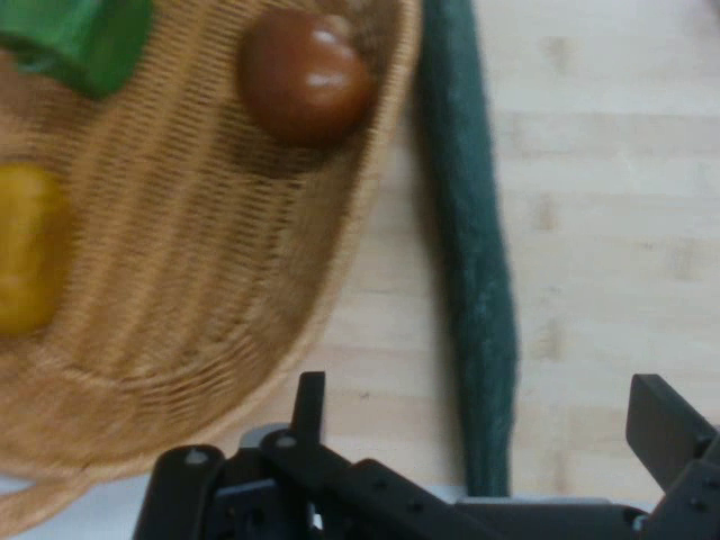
(1) Distance from point 513,79 to point 622,334 in centimeters? Leave out the unit.
Solution: 15.9
(2) Tell me the distance from the viewpoint to point 290,246. (Unit: centimeters) Leave out the unit.
Solution: 38.2
(3) Could you estimate how far the green pepper is from the camera in centimeters? Leave out the unit.
Solution: 35.3
